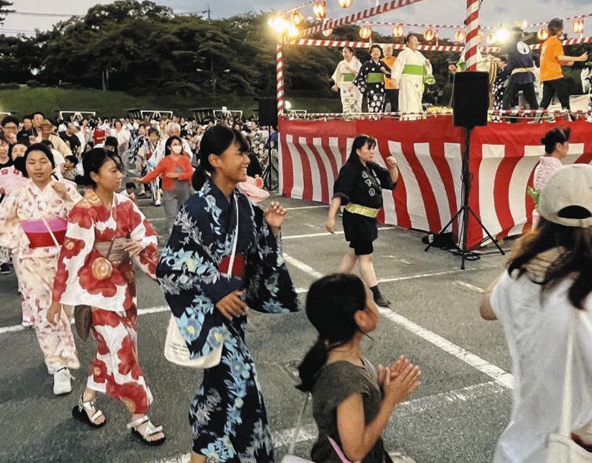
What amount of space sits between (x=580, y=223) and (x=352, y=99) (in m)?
12.1

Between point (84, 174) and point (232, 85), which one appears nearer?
point (84, 174)

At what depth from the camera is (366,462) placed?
183cm

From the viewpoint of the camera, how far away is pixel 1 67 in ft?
165

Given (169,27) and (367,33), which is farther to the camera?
(169,27)

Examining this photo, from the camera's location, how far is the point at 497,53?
14.8 m

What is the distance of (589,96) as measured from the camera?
10.1m

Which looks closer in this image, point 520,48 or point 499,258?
point 499,258

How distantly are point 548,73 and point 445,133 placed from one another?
3074 millimetres

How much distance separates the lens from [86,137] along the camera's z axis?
62.4 ft

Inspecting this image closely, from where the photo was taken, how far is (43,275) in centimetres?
415

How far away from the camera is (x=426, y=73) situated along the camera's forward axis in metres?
10.2

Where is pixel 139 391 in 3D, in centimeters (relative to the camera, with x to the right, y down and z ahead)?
(-89, 92, 327)

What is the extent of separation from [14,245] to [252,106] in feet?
156

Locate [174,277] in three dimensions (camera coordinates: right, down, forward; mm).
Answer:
(-515, 196, 2422)

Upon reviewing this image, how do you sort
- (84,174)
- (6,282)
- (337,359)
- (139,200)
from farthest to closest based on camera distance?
(139,200), (6,282), (84,174), (337,359)

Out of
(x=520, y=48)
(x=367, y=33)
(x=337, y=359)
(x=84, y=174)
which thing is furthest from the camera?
(x=367, y=33)

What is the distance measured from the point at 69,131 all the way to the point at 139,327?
11.4m

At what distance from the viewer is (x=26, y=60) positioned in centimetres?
5171

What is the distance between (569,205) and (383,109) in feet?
33.5

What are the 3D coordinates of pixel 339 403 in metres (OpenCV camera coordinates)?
(0.13, 0.53, 1.73)

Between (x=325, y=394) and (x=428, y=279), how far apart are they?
4716 mm

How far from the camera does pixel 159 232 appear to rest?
952cm
